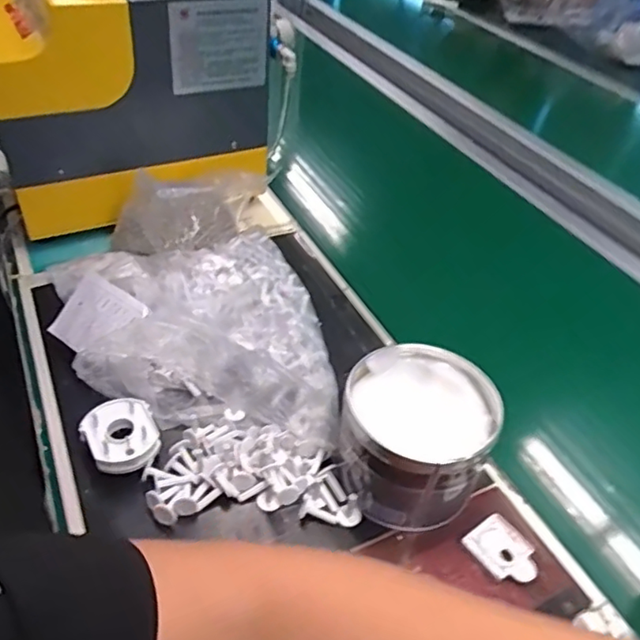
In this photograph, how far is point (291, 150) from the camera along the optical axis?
1.738 m

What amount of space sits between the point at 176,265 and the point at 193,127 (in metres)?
0.255

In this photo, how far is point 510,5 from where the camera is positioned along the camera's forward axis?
6.209ft

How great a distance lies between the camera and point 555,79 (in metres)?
2.123

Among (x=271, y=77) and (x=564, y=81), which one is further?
(x=564, y=81)

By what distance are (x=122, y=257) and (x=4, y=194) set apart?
0.209 meters

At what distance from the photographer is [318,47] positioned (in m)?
1.712

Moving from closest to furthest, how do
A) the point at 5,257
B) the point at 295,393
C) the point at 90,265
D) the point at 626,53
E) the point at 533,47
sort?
the point at 295,393 < the point at 90,265 < the point at 5,257 < the point at 626,53 < the point at 533,47

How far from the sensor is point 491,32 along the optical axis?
1995 millimetres

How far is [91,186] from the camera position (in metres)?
0.736

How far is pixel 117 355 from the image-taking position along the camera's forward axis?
1.791ft

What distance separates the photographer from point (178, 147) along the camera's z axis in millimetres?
858

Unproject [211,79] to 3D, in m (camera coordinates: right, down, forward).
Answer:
(-0.135, -0.299, 0.734)

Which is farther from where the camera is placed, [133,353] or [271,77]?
[271,77]

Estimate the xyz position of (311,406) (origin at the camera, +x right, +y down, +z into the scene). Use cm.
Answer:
(-0.9, 8.7, 59.2)

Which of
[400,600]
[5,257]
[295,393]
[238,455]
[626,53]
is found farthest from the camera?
[626,53]

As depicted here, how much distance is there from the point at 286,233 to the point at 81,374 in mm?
372

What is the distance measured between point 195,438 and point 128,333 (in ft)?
0.395

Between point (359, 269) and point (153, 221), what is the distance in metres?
1.302

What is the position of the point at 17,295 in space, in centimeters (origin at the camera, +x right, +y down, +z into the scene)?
(-36.8, -3.0, 70.3)

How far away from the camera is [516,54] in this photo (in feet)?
6.796

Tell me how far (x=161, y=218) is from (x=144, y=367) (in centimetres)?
21.9

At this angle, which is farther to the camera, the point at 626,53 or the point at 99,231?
the point at 626,53
